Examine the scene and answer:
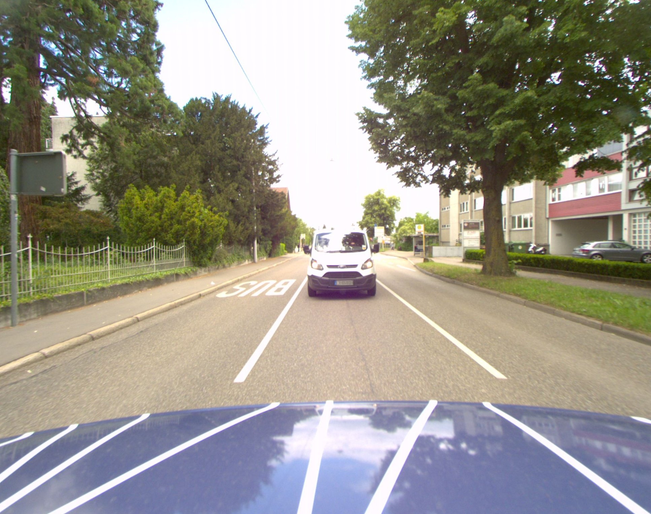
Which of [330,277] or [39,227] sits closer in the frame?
[330,277]

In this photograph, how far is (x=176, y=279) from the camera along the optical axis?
12115 mm

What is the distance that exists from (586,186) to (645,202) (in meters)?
20.9

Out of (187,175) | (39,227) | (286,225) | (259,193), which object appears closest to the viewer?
(39,227)

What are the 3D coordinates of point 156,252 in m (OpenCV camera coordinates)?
(-6.04, -0.18, 11.01)

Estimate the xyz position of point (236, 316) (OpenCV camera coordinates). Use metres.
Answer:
(-2.14, 1.43, 7.43)

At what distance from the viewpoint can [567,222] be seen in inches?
1187

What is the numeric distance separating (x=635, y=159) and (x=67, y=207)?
23214mm

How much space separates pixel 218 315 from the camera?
760cm

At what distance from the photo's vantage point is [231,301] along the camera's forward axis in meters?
9.54

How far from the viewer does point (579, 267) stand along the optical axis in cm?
1234

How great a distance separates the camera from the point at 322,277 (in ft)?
28.0

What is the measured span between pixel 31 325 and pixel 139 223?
25.5ft

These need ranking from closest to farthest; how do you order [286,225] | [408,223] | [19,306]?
[19,306], [286,225], [408,223]

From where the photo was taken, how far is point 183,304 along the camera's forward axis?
868cm

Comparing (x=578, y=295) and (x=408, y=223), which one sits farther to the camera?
(x=408, y=223)

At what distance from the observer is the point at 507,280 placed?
10.5 metres

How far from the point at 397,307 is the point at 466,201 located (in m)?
46.1

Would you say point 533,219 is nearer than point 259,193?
No

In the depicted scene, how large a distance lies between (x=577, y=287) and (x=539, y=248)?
23279 millimetres

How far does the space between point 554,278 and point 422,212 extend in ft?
165

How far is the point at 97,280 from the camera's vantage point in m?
8.47

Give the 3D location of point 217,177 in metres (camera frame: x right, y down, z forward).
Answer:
(-6.73, -4.96, 19.04)
